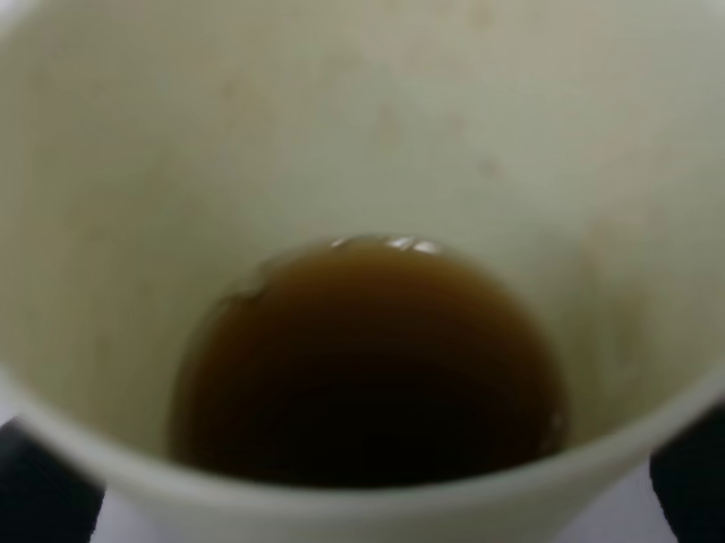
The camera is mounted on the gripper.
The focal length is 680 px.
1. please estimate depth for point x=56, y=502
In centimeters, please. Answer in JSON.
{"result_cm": 10.3}
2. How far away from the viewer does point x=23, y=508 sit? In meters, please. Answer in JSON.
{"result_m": 0.094}
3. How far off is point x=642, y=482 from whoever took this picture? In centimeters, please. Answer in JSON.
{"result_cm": 14.7}
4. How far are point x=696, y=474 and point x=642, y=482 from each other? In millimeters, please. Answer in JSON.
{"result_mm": 42}
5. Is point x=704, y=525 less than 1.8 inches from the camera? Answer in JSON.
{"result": false}
